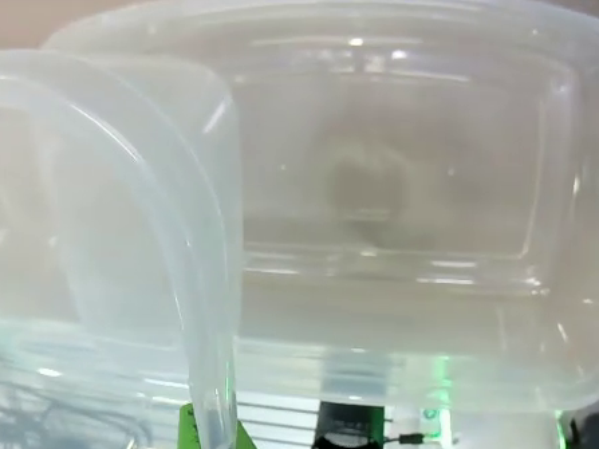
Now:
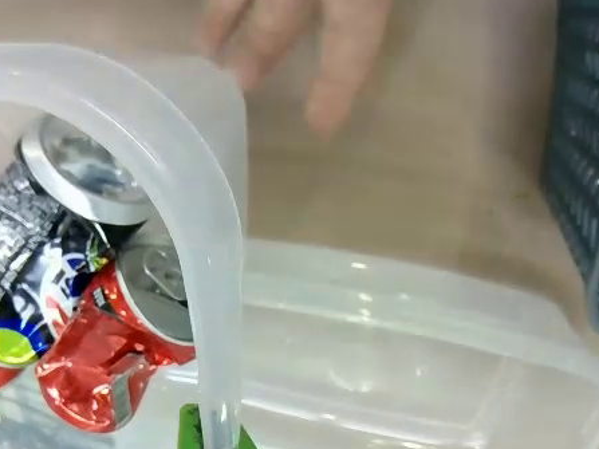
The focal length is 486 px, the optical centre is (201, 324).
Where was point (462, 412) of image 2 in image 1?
[511, 230]
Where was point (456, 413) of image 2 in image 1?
[503, 233]
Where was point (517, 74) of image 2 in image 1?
out of view
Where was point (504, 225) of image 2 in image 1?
out of view
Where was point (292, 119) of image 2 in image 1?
out of view
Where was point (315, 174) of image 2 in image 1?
out of view
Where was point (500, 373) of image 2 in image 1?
[540, 165]
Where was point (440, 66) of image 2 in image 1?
out of view
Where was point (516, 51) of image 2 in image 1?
out of view
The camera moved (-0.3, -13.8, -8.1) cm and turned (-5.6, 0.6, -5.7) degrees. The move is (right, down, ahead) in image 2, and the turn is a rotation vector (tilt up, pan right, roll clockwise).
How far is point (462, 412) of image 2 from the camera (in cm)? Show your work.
Match in image 1: (511, 230)
Lens distortion: too large to triangulate
Depth ≈ 34.7 cm
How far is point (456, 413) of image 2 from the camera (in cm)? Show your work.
Match in image 1: (503, 233)
Lens distortion: too large to triangulate
Depth ≈ 35.0 cm
